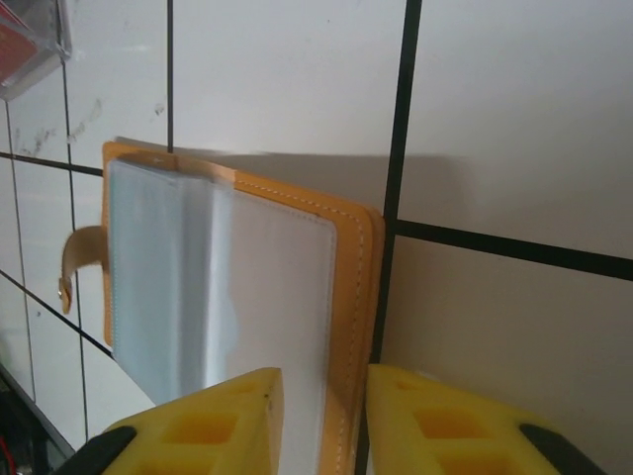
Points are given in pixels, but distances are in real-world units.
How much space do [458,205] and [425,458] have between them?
5.4 cm

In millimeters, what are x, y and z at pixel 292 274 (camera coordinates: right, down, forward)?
(-7, 9, 108)

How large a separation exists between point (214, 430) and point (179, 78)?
126mm

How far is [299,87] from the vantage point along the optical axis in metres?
0.112

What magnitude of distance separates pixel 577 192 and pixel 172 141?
13.7cm

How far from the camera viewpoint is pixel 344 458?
0.098 m

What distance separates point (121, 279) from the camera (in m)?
0.168

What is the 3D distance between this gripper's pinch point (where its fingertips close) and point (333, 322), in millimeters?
15

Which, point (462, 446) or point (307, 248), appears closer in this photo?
point (462, 446)

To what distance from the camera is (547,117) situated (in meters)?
0.076

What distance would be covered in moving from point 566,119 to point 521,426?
0.056 metres

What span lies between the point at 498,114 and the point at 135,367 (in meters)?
0.166

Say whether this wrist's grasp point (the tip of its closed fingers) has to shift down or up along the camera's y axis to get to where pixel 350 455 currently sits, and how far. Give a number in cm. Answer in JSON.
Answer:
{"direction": "down", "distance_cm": 2.0}

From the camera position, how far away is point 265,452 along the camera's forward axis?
68 millimetres

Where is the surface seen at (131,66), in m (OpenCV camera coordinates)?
(-0.079, -0.075, 0.165)

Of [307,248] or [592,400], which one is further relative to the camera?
[307,248]

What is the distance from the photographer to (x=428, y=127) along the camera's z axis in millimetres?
91

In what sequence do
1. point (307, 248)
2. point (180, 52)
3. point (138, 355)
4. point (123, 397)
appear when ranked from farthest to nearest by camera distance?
point (123, 397), point (138, 355), point (180, 52), point (307, 248)

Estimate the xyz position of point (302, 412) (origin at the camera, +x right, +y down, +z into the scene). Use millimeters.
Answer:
(-4, 48, 109)

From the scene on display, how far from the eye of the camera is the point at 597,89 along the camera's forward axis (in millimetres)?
71

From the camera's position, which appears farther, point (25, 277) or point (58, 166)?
point (25, 277)

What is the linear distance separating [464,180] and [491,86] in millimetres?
20

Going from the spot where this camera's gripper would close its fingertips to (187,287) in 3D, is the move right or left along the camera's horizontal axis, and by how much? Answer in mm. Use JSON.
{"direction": "left", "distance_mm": 47}

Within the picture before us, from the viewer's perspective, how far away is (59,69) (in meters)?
0.209

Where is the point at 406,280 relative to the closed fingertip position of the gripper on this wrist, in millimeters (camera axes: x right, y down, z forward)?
(21, -25, 6)

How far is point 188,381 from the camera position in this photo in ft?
0.472

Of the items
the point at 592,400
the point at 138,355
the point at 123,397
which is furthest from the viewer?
the point at 123,397
